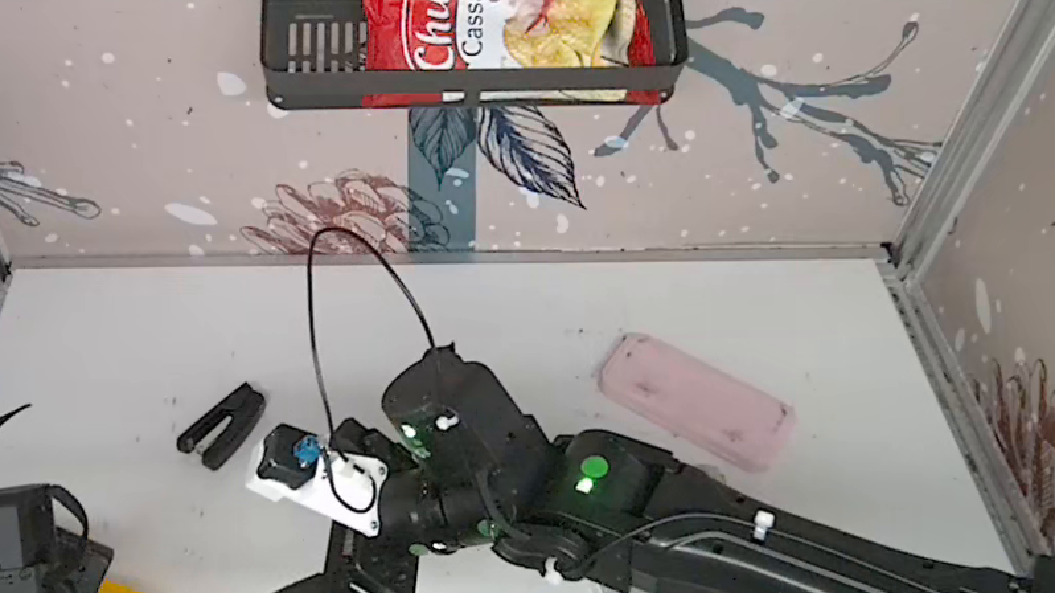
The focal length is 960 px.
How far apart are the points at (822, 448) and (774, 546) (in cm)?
61.9
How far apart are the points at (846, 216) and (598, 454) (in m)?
0.834
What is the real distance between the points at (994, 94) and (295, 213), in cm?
81.5
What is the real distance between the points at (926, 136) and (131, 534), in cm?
101.4
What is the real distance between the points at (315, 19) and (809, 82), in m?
0.570
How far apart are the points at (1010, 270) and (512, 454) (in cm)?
81.6
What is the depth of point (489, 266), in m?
1.289
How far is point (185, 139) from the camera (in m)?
1.139
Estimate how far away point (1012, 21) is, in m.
1.010
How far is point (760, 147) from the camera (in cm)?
116.8
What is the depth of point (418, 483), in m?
0.627
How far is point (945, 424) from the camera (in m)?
1.077
